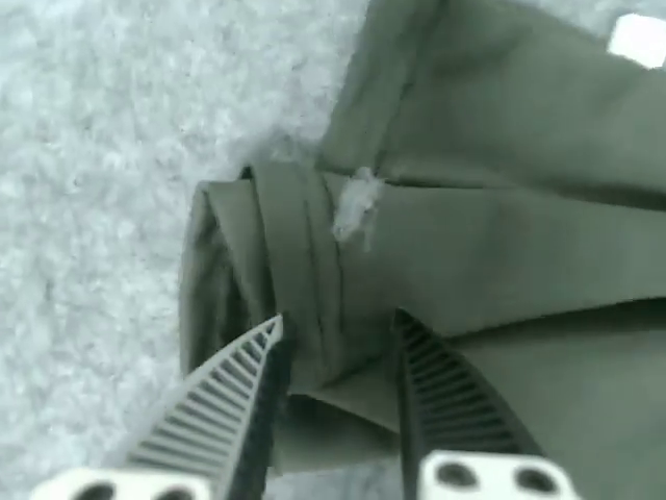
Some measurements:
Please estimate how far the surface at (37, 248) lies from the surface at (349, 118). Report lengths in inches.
3.8 inches
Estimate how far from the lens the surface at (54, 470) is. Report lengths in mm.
146 millimeters
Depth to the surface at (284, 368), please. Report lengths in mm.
116 millimeters
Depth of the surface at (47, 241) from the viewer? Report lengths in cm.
13.6 centimeters
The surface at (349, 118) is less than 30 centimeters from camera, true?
Yes
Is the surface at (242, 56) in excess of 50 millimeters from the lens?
Yes
